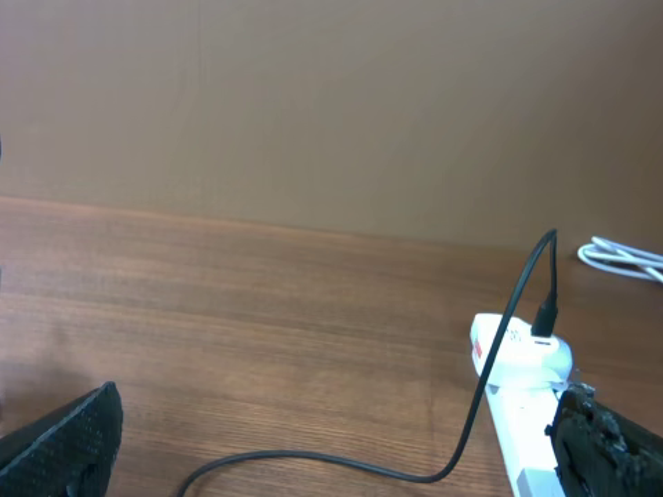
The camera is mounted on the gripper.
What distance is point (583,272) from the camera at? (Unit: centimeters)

~59.5 cm.

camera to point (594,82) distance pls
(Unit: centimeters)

~53.8 cm.

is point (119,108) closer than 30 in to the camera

Yes.

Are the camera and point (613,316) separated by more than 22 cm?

Yes.

